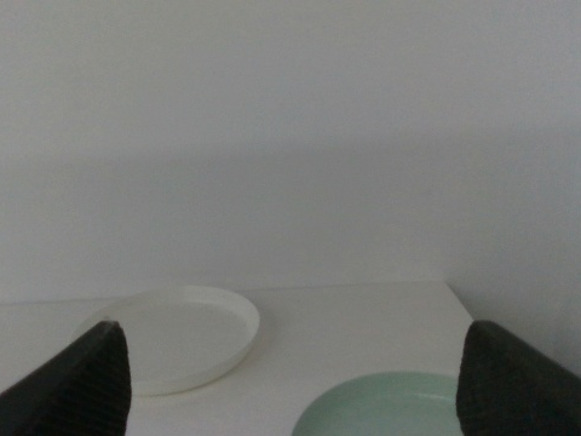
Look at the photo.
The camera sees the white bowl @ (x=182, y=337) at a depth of 56 cm.
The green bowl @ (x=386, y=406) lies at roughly 45 cm from the camera.
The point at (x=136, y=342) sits 55 cm from the camera.
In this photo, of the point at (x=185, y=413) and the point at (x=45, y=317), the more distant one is the point at (x=45, y=317).
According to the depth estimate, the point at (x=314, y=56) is 59 cm from the camera.
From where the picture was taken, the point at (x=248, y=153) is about 62 cm away.
